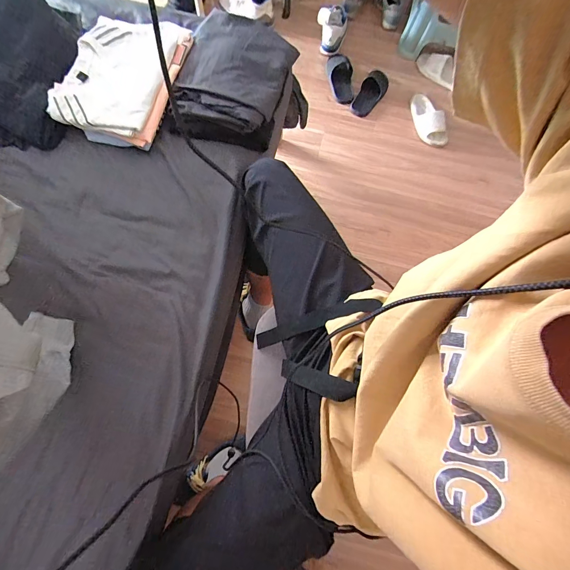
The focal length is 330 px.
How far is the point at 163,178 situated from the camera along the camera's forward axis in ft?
2.57

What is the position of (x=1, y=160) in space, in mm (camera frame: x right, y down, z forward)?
(-670, -294, 772)

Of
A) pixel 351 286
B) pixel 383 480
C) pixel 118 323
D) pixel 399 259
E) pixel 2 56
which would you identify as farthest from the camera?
pixel 399 259

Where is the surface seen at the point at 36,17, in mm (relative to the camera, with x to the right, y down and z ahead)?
(-597, -644, 787)

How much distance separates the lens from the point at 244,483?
553mm

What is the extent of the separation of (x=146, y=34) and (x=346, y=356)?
959 millimetres

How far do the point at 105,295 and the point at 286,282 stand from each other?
392 millimetres

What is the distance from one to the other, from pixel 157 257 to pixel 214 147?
329 millimetres

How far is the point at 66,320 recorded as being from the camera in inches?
26.76

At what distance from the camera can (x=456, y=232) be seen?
131.3 centimetres

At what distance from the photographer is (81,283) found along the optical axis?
0.71m

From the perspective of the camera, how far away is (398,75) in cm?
143.8

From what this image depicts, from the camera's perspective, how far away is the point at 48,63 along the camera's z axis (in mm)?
795

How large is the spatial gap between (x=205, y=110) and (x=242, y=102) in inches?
3.67

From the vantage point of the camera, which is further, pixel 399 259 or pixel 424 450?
pixel 399 259

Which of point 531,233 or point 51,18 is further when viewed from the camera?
point 51,18

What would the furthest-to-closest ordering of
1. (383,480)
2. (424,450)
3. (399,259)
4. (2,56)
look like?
(399,259)
(2,56)
(383,480)
(424,450)

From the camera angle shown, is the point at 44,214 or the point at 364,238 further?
the point at 364,238

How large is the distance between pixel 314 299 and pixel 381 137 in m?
1.06

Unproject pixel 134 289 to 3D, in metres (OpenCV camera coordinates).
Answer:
(-0.328, 0.009, 0.714)

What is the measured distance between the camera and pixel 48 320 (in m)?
0.67

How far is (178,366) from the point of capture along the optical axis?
0.68 metres

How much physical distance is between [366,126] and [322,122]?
7.51 inches
